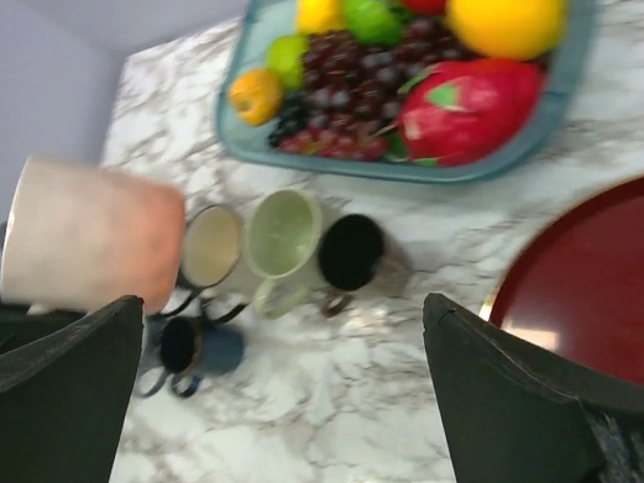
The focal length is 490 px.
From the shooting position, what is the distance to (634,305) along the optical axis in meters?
0.360

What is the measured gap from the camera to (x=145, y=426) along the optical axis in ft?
2.004

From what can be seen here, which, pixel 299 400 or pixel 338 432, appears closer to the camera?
pixel 338 432

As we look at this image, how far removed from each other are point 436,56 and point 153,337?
0.409 m

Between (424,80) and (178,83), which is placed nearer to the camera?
(424,80)

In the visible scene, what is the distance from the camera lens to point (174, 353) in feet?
1.677

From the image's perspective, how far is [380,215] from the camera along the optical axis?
0.498 meters

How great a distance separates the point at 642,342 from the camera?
35.2 centimetres

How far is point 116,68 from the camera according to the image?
2.888 ft

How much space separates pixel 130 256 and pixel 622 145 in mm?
378

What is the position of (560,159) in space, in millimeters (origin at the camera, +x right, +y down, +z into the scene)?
(201, -69, 416)

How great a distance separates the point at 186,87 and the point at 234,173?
0.207 m

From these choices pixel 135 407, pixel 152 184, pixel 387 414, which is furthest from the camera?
pixel 135 407

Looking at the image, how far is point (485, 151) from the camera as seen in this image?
0.387m

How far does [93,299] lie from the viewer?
10.25 inches

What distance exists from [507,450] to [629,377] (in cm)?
32.6

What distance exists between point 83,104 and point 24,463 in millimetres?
879

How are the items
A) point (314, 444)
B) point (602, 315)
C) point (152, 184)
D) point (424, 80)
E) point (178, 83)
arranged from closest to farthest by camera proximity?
1. point (152, 184)
2. point (602, 315)
3. point (424, 80)
4. point (314, 444)
5. point (178, 83)

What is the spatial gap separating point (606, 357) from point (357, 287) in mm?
189

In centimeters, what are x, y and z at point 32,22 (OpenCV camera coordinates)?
(-46.8, -35.4, 75.9)

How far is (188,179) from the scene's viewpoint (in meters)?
0.682

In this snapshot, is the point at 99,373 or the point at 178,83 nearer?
the point at 99,373

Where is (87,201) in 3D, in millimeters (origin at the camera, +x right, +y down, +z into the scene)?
(-127, -21, 257)
